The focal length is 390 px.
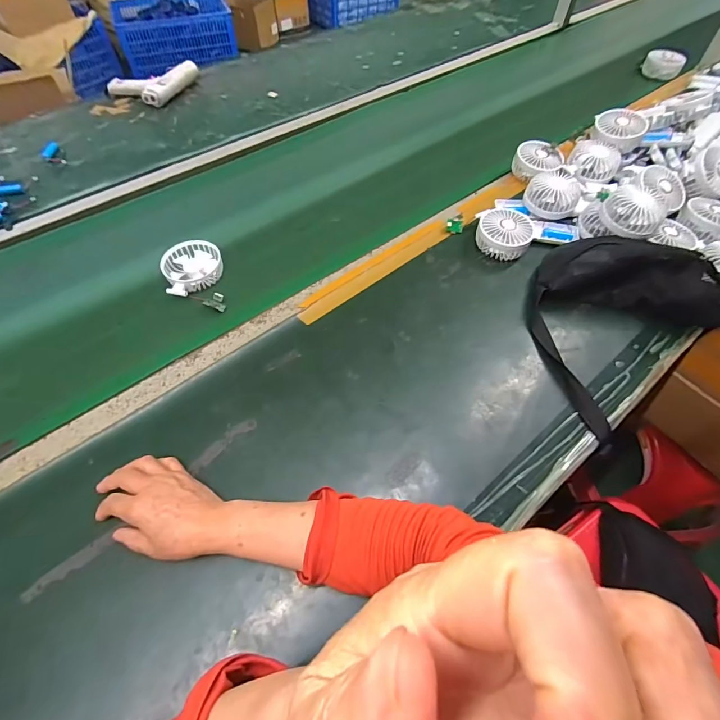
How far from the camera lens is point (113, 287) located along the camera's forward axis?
0.592 meters

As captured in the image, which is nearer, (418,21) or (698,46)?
(698,46)

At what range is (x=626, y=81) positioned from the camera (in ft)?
3.151

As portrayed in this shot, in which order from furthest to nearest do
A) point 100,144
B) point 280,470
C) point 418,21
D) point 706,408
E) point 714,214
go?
point 418,21 → point 100,144 → point 706,408 → point 714,214 → point 280,470

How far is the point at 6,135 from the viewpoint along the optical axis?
2.708 feet

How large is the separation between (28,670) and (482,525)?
0.445 m

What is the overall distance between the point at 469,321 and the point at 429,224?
198mm

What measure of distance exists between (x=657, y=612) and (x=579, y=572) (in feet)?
0.065

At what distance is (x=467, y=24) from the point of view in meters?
1.114

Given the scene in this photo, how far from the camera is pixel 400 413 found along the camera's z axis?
1.665 ft

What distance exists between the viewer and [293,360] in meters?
0.538

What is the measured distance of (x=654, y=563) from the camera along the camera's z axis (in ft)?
1.926

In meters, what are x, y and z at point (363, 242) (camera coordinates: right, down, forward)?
(0.007, -0.215, 0.720)

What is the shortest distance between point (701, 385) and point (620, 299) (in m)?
0.245

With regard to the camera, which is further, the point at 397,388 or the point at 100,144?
the point at 100,144

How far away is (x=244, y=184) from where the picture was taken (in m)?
0.696

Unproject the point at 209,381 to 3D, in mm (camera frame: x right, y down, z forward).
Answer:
(-198, 28, 515)

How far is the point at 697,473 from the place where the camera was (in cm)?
73.2

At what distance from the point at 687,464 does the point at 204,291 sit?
0.917 metres

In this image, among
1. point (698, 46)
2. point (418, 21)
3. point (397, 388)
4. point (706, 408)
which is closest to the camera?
point (397, 388)

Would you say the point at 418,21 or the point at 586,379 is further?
the point at 418,21

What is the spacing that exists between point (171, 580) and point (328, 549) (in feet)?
0.554

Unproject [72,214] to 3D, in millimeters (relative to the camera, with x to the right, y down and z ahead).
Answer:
(-511, -259, 697)
